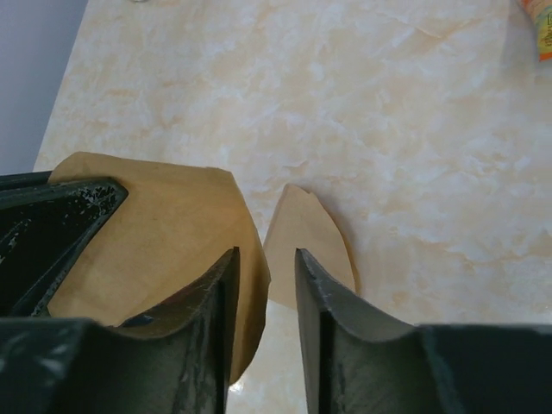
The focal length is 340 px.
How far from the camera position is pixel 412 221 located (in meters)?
0.290

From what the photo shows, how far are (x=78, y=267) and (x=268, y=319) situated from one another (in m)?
0.219

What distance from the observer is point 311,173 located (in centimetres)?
33.8

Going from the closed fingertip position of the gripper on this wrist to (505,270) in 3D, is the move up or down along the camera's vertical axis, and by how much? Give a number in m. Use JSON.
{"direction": "down", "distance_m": 0.026}

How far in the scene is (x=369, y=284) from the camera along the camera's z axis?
29.5cm

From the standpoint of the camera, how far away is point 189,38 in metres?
0.449

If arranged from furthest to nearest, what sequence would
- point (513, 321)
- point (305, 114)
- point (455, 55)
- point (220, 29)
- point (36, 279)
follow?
point (220, 29) → point (305, 114) → point (455, 55) → point (513, 321) → point (36, 279)

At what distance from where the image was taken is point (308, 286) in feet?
0.346

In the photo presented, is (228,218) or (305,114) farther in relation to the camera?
(305,114)

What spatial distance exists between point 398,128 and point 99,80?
0.453 metres

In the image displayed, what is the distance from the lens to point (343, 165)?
0.326 m

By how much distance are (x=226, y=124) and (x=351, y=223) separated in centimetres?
18.9

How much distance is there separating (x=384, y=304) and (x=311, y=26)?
0.985 ft

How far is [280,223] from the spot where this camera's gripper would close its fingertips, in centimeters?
18.8

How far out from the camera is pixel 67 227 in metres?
0.133

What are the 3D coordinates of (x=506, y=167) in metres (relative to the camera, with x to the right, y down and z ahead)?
(0.185, -0.034, 0.267)

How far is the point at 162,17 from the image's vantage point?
48.0cm

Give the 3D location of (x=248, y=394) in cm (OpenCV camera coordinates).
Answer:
(-2.6, 17.8, 32.3)

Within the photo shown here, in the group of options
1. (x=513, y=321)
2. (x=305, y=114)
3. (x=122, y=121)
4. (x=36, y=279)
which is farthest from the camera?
(x=122, y=121)

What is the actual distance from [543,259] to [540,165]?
7.2cm

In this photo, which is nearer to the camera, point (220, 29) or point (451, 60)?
point (451, 60)

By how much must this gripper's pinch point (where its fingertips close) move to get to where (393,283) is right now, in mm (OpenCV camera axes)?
(104, 42, 138)

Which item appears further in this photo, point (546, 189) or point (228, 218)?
point (546, 189)

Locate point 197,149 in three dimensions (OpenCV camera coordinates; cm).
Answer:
(-9.5, -7.3, 40.7)

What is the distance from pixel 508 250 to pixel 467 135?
99 mm

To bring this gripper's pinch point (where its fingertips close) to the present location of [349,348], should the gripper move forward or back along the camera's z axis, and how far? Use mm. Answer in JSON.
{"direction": "back", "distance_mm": 94}

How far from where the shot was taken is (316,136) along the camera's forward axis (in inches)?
13.50
